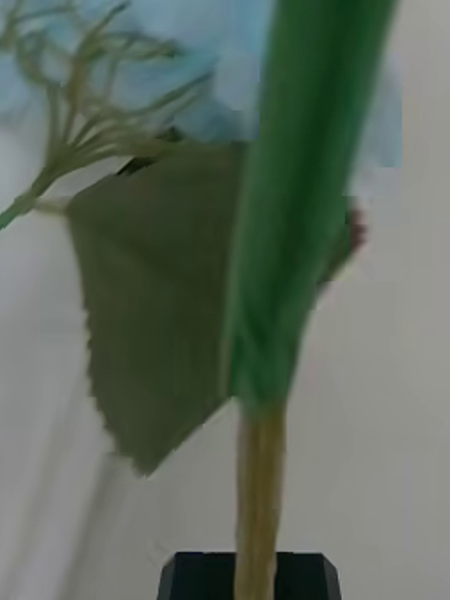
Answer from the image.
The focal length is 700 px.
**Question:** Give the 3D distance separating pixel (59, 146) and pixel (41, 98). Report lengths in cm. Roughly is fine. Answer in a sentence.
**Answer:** The segment joining pixel (59, 146) and pixel (41, 98) has a length of 2cm.

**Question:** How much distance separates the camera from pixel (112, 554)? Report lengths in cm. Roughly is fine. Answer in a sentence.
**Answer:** From the viewpoint of this photo, pixel (112, 554) is 29cm away.

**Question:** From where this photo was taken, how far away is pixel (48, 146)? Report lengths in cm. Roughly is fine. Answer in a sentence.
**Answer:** The distance between the lens and pixel (48, 146) is 27cm.

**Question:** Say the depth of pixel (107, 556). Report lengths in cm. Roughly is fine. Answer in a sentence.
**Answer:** In camera coordinates, pixel (107, 556) has a depth of 29cm.

